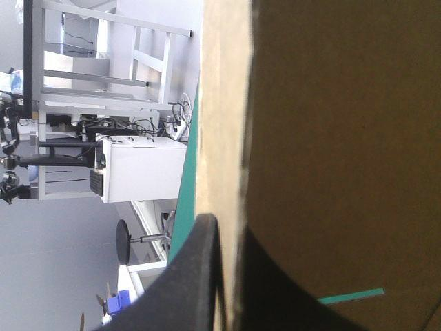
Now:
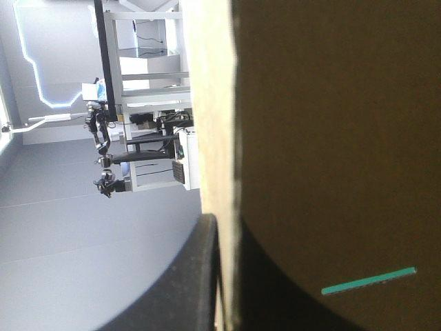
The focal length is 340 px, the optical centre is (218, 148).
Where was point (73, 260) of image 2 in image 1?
out of view
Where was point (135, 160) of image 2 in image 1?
[47, 164]
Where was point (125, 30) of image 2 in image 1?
[53, 23]
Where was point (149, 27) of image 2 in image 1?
[79, 25]
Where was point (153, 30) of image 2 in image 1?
[83, 29]
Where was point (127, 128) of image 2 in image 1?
[42, 128]
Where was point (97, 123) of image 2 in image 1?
[6, 118]
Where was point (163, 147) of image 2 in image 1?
[82, 154]
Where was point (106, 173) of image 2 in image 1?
[9, 176]
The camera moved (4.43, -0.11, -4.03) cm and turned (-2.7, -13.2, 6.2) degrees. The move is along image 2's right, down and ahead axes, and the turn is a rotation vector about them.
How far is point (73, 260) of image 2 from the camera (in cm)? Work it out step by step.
In image 1: out of view, so can't triangulate
Depth by eye ≈ 252.3 cm
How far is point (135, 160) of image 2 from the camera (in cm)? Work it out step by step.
In image 1: (47, 164)
Lens distortion: small
Without the rotation = (47, 164) rotated by (2.7, 13.2, -6.2) degrees = (138, 160)
Parallax in x = 138 − 135 = 3 px, too small to triangulate
Depth by eye ≈ 261.5 cm
